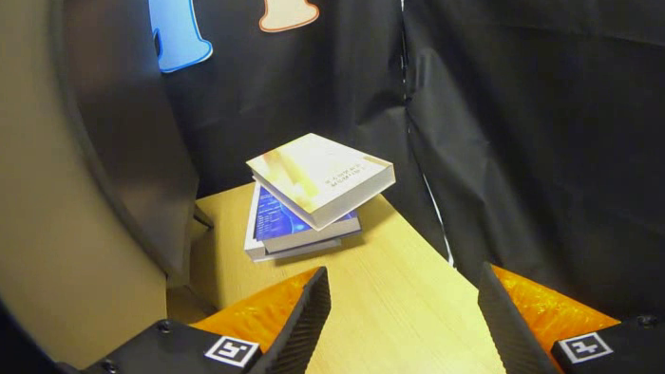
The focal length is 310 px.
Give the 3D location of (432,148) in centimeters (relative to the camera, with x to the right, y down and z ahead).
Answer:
(27.0, -11.6, 78.2)

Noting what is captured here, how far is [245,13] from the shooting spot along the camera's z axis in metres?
0.613

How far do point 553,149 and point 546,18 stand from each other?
29.4cm

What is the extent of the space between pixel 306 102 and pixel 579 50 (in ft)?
2.197

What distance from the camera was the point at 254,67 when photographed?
0.689 metres

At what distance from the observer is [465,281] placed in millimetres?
366

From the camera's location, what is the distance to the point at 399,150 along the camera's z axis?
0.857 m

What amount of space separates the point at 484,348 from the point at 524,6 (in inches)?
24.54

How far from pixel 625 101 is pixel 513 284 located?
453 mm

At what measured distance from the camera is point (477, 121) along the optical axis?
0.662 m

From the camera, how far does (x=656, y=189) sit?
0.932 feet

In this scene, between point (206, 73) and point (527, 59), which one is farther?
point (206, 73)

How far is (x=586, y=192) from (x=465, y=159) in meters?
0.336

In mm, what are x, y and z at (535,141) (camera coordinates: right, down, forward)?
(409, -96, 511)

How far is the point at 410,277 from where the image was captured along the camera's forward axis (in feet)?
1.319

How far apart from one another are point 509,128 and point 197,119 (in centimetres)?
73.0

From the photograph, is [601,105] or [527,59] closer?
[601,105]

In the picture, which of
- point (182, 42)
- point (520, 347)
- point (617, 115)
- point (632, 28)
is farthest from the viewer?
point (182, 42)

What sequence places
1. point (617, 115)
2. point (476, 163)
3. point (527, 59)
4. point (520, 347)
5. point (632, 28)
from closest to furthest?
point (520, 347) < point (632, 28) < point (617, 115) < point (527, 59) < point (476, 163)

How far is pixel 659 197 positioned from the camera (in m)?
0.282

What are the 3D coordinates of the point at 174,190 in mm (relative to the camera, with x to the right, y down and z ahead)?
(-243, 14, 419)

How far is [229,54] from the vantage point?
644mm

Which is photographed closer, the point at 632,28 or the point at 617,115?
the point at 632,28
